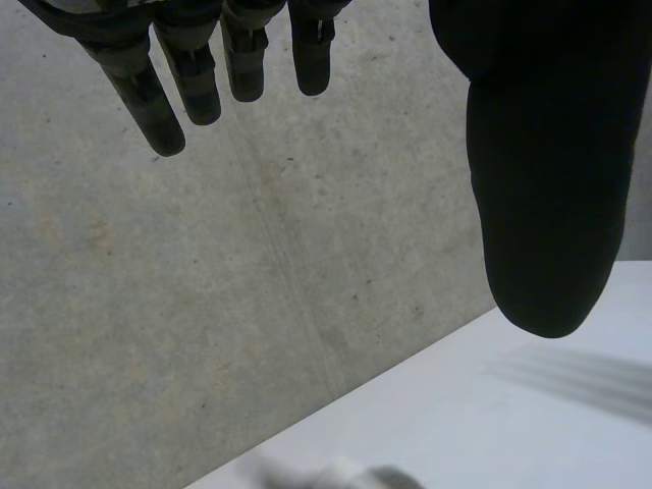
Please compare pixel <301, 291> and pixel <66, 252> and say which is nearer to the camera.
[A] pixel <66, 252> [B] pixel <301, 291>
=> [A] pixel <66, 252>
What distance is pixel <230, 293> from the camera at?
[A] 124.2 centimeters [B] 18.5 centimeters [C] 34.9 centimeters [D] 65.9 centimeters
=> [D] 65.9 centimeters
the depth at pixel <347, 224>?
[A] 116.5 centimeters [B] 74.2 centimeters
=> [B] 74.2 centimeters
